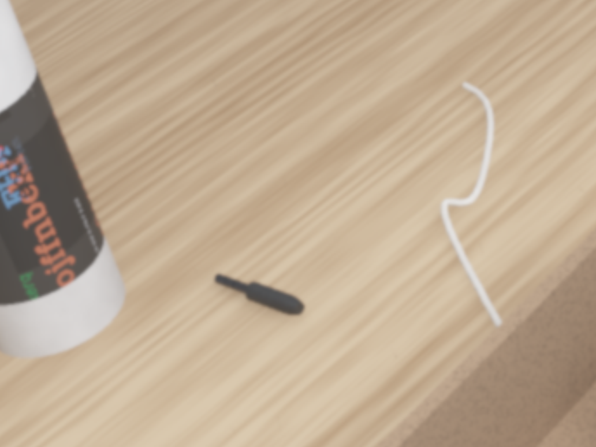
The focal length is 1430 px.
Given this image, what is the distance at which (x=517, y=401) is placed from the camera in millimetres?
653

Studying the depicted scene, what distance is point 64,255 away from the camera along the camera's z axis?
81.7cm

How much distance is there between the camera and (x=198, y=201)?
942 mm

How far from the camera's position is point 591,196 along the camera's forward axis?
0.84 meters

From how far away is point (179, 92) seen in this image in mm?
1077
